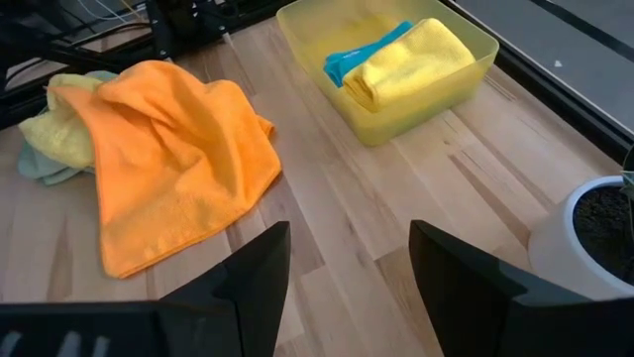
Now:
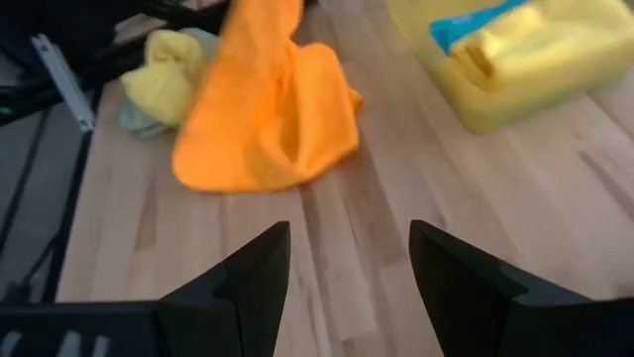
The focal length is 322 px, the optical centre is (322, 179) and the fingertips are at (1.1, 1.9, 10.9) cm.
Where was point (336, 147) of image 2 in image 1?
[265, 173]
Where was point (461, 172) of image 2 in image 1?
[362, 181]
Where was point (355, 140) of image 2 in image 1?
[278, 164]
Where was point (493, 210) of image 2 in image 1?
[391, 211]
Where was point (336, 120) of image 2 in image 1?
[256, 149]
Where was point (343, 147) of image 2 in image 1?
[271, 172]
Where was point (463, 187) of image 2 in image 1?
[365, 195]
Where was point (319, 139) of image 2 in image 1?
[246, 169]
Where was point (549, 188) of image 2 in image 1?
[430, 187]
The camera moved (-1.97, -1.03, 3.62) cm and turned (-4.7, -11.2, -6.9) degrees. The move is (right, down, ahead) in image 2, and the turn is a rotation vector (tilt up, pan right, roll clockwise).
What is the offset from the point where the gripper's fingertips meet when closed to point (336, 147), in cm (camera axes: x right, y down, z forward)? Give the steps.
Match in image 1: (265, 173)
Lens distortion: small
With the camera's turn undone = (265, 173) rotated by (4.7, 11.2, 6.9) degrees = (331, 144)
Disparity in x = 331 − 336 = -5 px, too small to triangulate
Depth by eye ≈ 35.6 cm
Right of the camera = (x − centre x) × depth / focal length = (336 − 322) × 35.6 / 322 = 1.5 cm
Down from the camera = (y − centre y) × depth / focal length = (147 − 179) × 35.6 / 322 = -3.5 cm
Offset = (right, down, depth) − fingertips = (1.5, -3.5, 35.6) − (1.1, 1.9, 10.9) = (0.4, -5.4, 24.7) cm
If I closed now, would that point be between the fingertips? no
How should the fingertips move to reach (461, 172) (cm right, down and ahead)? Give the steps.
Match in image 1: (362, 181)
Lens distortion: small
With the camera's turn undone = (362, 181) rotated by (4.7, 11.2, 6.9) degrees = (429, 163)
Disparity in x = 429 − 461 = -32 px
Pixels from centre = 429 − 322 = 107 px
Depth = (focal length × move right − pixels from centre × move ahead) / disparity = (322 × (-1.97) − 107 × 3.62) / (-32) = (-634.34 − 387.34) / (-32) = -1021.68 / (-32) = 31.9 cm
Right of the camera = (x − centre x) × depth / focal length = (461 − 322) × 31.9 / 322 = 13.8 cm
Down from the camera = (y − centre y) × depth / focal length = (172 − 179) × 31.9 / 322 = -0.7 cm
Offset = (right, down, depth) − fingertips = (13.8, -0.7, 31.9) − (1.1, 1.9, 10.9) = (12.7, -2.6, 21.0) cm
If I closed now, would that point be between the fingertips? no
